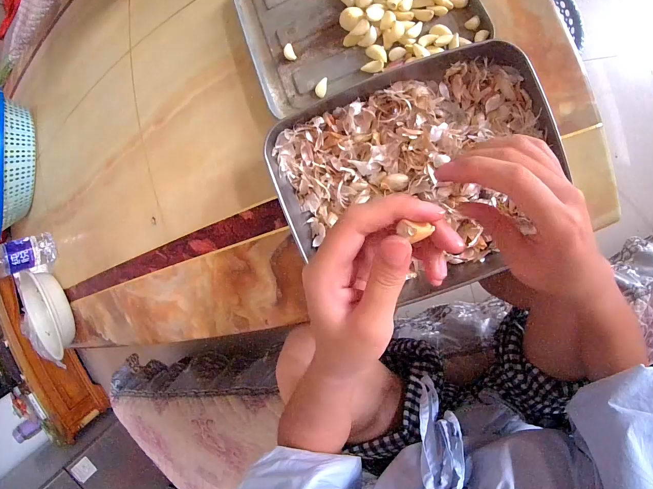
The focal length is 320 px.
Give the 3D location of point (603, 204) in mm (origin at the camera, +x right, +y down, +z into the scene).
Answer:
(298, -37, 241)

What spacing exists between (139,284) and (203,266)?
14.8 centimetres

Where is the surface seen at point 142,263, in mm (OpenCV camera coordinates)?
(-274, 34, 411)

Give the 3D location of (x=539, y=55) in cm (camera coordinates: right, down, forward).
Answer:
(21.1, -18.9, 22.1)

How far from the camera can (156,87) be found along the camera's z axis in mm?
333

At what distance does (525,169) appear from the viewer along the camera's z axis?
11.9 cm

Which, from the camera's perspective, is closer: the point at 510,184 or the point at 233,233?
the point at 510,184

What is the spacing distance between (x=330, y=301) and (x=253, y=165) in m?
0.22

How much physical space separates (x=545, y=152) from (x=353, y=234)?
11.9 cm

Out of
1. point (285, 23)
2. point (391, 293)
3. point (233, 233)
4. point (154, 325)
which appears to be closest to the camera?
point (391, 293)

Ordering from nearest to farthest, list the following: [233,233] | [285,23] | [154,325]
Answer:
1. [285,23]
2. [233,233]
3. [154,325]

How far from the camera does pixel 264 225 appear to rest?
1.119 ft

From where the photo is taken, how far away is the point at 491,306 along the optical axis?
0.57 m

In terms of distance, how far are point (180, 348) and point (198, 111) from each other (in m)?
0.94

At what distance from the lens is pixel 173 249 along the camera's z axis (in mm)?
384

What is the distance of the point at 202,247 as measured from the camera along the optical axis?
1.208ft

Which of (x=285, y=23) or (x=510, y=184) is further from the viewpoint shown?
(x=285, y=23)

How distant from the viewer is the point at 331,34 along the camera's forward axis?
268 millimetres

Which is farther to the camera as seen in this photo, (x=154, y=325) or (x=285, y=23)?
(x=154, y=325)

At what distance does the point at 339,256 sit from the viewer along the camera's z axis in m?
0.15

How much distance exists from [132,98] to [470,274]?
482 mm

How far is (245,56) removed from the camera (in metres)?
0.30

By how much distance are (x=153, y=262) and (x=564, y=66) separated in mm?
567
